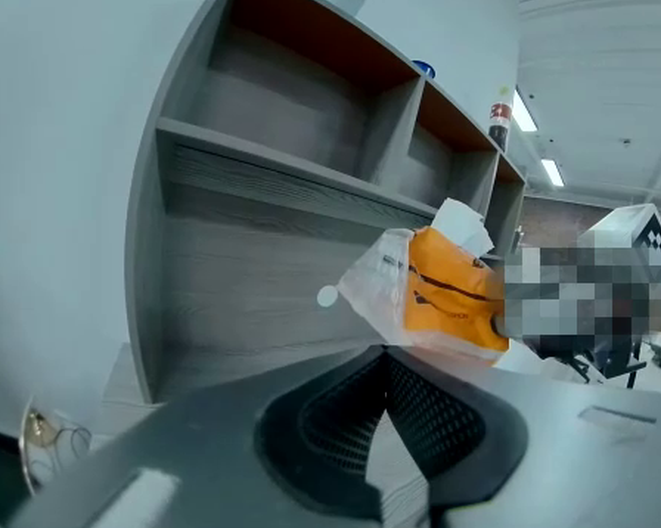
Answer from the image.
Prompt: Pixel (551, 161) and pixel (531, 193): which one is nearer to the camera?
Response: pixel (551, 161)

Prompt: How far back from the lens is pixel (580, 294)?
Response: 11.0 cm

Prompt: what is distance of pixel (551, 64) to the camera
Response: 92.6 cm

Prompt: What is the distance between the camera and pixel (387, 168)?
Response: 32.6 cm

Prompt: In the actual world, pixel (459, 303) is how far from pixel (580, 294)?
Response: 10.7 cm

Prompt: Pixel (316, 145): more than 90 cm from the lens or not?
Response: no

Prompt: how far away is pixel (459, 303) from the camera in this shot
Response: 17.1 cm

